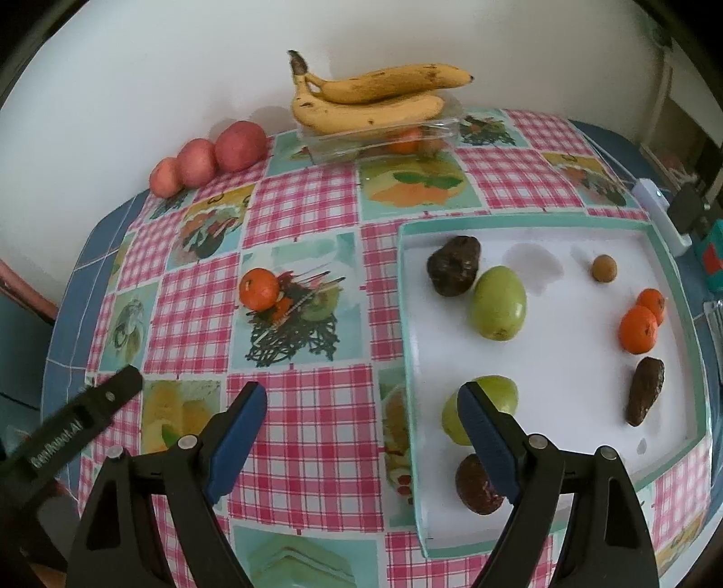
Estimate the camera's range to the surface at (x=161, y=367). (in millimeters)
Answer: Somewhere near 225 millimeters.
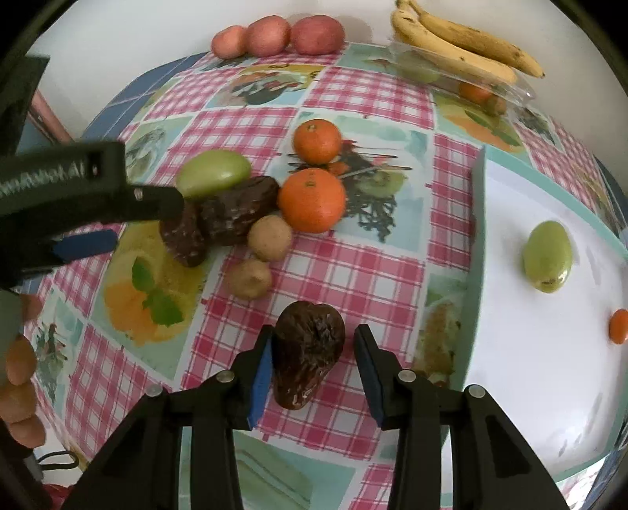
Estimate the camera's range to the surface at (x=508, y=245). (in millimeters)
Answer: Somewhere near 129 millimeters.
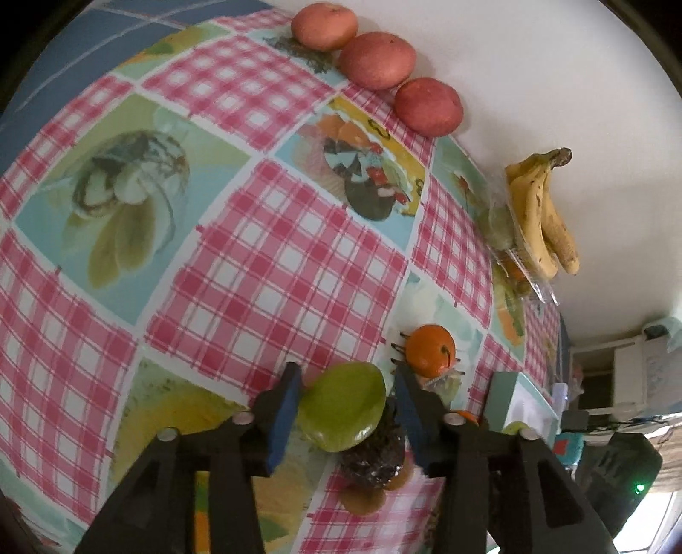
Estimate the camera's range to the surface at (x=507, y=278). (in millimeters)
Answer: Somewhere near 301 millimeters.
